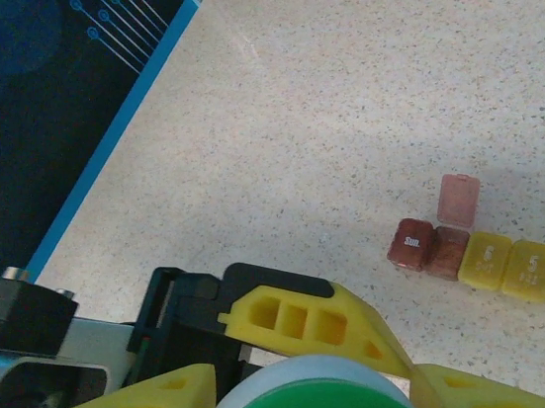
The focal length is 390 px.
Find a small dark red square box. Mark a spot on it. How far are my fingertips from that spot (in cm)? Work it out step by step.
Where the fingertips would meet: pixel (316, 384), depth ≈ 9.3 cm
Small dark red square box: pixel (411, 242), depth ≈ 30.8 cm
Forward = object depth - fingertip depth = 30.8 - 9.3 = 21.5 cm
Right of the fingertips ≈ 7.9 cm
Down from the fingertips ≈ -3.3 cm
Straight-line distance = √(forward² + right² + down²) = √(21.5² + 7.9² + (-3.3)²) = 23.1 cm
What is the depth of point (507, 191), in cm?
31.1
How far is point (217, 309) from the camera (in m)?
0.14
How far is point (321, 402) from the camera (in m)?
0.06
